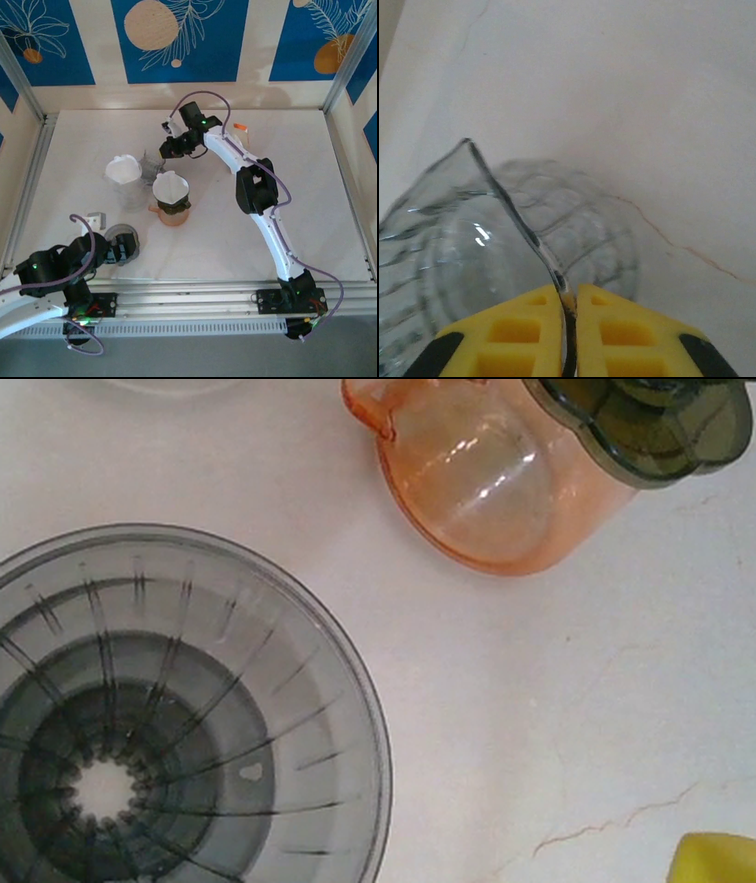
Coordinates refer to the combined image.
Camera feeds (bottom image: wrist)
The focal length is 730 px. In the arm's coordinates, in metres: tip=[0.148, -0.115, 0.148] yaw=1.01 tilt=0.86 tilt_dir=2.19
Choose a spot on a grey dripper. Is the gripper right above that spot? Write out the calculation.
Grey dripper: pixel (128, 776)
Going straight down, the gripper lands at: (137, 860)
Gap right in the image ≈ 0.001 m
Gap up in the image ≈ 0.024 m
Image right, in the arm's axes = (cos(yaw), sin(yaw)) = (cos(1.01), sin(1.01)) = (0.532, 0.847)
Image up, in the arm's axes = (-sin(yaw), cos(yaw)) = (-0.847, 0.532)
Move = gap right × image right + gap up × image up = 0.001 × (0.532, 0.847) + 0.024 × (-0.847, 0.532) = (-0.020, 0.014) m
Target = tip + move = (0.148, -0.115) + (-0.020, 0.014) = (0.128, -0.101) m
Distance to move = √((-0.020)² + 0.014²) = 0.024 m
Lined up (within 0.02 m)? 0.024 ≥ 0.02, so no
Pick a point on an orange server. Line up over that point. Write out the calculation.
Orange server: pixel (487, 472)
Going straight down, the gripper lands at: (137, 860)
Gap right in the image ≈ 0.116 m
Gap up in the image ≈ 0.131 m
Image right, in the arm's axes = (cos(yaw), sin(yaw)) = (cos(1.01), sin(1.01)) = (0.532, 0.847)
Image up, in the arm's axes = (-sin(yaw), cos(yaw)) = (-0.847, 0.532)
Move = gap right × image right + gap up × image up = 0.116 × (0.532, 0.847) + 0.131 × (-0.847, 0.532) = (-0.049, 0.168) m
Target = tip + move = (0.148, -0.115) + (-0.049, 0.168) = (0.099, 0.053) m
Distance to move = √((-0.049)² + 0.168²) = 0.175 m
Lined up before the move (within 0.02 m)? 0.175 ≥ 0.02, so no
